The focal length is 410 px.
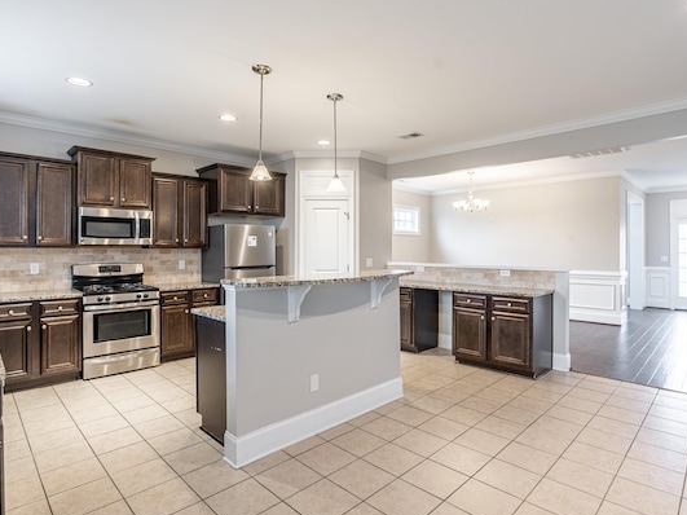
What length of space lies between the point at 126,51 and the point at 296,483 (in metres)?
3.09

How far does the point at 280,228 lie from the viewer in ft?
19.9

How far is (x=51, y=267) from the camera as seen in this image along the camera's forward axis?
4.49 m

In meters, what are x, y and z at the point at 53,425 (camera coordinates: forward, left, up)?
(3.22, 2.31, -1.33)

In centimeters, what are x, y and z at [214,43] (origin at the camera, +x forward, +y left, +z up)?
(273, 88, 145)

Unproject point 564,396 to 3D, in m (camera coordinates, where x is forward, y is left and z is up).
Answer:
(3.99, -2.10, -1.32)

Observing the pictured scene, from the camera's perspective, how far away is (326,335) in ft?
10.7

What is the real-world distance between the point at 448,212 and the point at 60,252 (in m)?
8.06

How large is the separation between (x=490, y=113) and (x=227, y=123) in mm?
2799

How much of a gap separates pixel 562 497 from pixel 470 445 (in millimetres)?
680

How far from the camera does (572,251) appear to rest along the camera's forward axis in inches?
315

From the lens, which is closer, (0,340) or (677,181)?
(0,340)

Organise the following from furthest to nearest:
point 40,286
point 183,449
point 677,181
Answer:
point 677,181 → point 40,286 → point 183,449

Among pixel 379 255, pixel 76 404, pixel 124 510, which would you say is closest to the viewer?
pixel 124 510

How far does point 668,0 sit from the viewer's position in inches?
90.8

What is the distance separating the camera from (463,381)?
14.4 ft

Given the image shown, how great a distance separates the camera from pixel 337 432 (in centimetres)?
318

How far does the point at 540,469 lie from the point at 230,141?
4.73m

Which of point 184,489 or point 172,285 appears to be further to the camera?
point 172,285

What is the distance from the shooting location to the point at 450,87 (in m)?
3.52

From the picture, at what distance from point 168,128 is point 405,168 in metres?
3.27

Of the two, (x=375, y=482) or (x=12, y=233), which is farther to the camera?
(x=12, y=233)

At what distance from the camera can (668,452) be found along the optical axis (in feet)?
9.63
